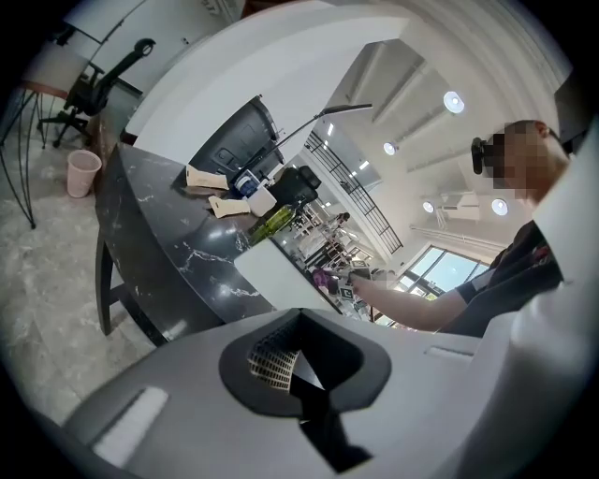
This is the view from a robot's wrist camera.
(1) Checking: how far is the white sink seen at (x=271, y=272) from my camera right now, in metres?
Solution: approximately 0.322 metres
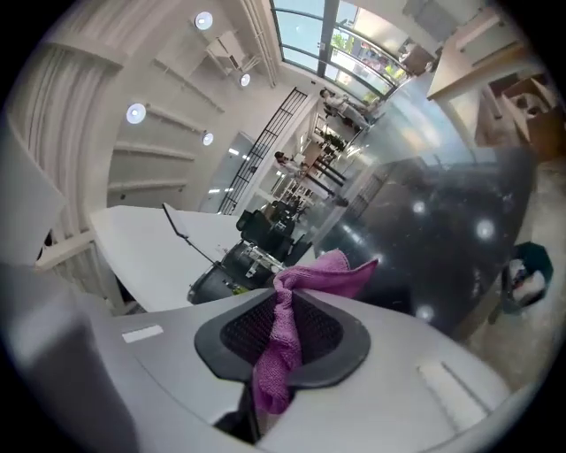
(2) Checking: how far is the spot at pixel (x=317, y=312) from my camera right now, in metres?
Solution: approximately 0.073 metres
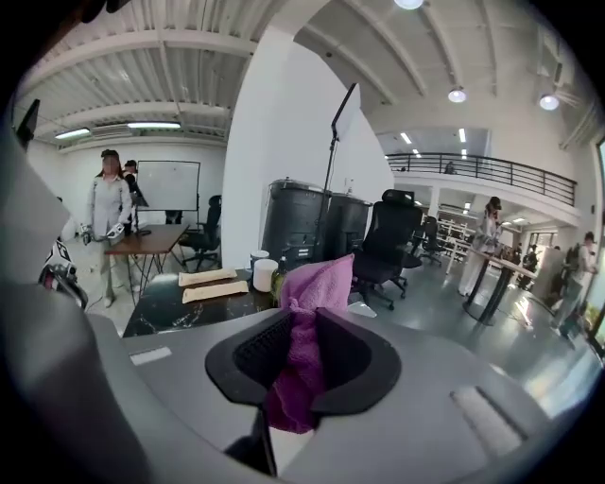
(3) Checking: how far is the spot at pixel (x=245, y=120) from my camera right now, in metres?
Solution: approximately 0.680 metres
